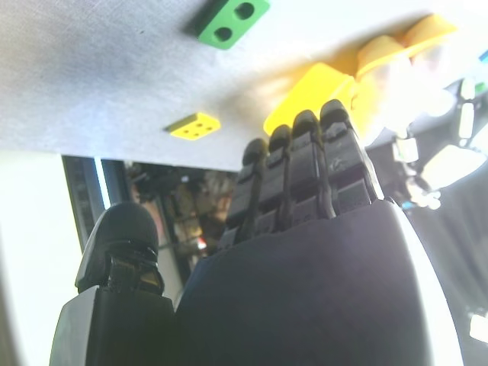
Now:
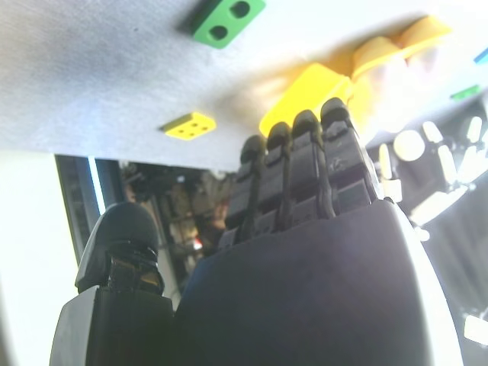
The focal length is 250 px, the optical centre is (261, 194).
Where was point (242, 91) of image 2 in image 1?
[246, 91]
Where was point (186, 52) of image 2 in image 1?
[191, 54]
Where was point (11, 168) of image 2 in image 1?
[19, 169]
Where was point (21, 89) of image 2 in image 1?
[30, 91]
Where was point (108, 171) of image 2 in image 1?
[114, 171]
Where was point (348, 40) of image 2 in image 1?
[352, 40]
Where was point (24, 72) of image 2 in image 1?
[33, 74]
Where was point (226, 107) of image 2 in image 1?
[231, 107]
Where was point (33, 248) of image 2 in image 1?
[41, 247]
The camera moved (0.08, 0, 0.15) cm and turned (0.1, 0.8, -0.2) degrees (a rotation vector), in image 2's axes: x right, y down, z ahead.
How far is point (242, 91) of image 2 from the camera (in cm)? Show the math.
In image 1: (246, 91)
Lens distortion: small
Without the rotation = (246, 91) rotated by (-0.1, -0.8, 0.2) degrees = (243, 91)
Disparity in x = 243 - 242 = 1 px, too small to triangulate
Depth by eye ≈ 23.1 cm
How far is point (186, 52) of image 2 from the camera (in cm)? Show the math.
In image 1: (191, 54)
Lens distortion: small
Without the rotation = (191, 54) rotated by (-0.1, -0.8, 0.2) degrees = (188, 54)
Disparity in x = 188 - 186 = 2 px, too small to triangulate
Depth by eye ≈ 16.5 cm
